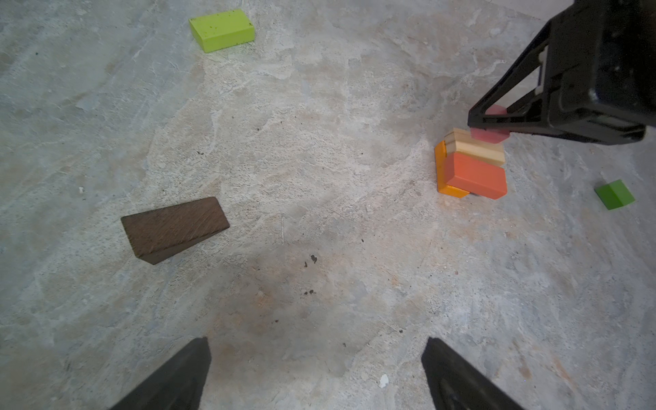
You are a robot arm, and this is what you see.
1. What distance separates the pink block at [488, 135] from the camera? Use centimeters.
21.9
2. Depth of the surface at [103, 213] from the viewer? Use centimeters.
17.6
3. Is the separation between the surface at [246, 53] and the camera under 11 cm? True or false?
False
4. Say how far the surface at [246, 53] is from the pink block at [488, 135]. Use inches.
10.5
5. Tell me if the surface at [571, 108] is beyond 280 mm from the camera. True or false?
False
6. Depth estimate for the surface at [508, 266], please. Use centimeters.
24.0
